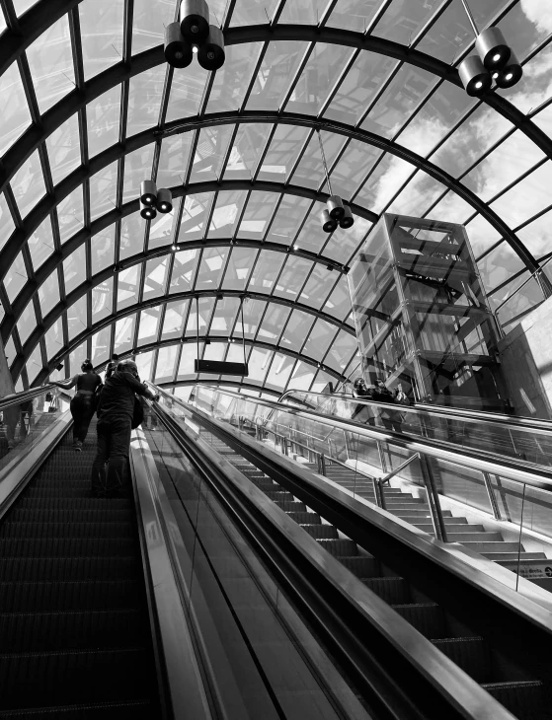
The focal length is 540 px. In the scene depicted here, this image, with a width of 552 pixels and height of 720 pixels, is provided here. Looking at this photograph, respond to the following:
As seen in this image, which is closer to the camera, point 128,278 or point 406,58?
point 406,58

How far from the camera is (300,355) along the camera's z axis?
31.3 meters

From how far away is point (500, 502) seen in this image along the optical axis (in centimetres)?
391

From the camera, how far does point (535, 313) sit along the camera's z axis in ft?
43.0

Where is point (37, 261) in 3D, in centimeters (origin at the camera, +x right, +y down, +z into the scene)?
(-842, -346, 1891)

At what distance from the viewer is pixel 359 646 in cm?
136

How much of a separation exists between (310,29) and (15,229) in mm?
10624

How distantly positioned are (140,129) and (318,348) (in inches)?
658

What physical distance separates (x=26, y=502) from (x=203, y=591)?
3.56 meters

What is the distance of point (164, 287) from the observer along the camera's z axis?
2556 cm

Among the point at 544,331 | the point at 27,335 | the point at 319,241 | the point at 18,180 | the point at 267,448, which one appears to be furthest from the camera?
the point at 319,241

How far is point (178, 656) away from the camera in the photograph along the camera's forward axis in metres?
2.45

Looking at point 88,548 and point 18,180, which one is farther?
point 18,180

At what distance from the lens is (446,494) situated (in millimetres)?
4629

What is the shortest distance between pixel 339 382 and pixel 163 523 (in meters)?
27.8

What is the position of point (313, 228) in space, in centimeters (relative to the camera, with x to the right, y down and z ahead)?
(171, -602, 2450)

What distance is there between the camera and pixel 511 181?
19.6 metres

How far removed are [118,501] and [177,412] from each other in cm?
248

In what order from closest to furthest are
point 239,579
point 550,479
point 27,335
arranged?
point 239,579
point 550,479
point 27,335

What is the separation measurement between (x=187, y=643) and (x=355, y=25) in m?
17.9

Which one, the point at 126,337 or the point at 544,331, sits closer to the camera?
the point at 544,331

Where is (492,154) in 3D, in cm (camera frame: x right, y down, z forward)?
(774, -737, 1920)

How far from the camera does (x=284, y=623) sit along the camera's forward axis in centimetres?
172
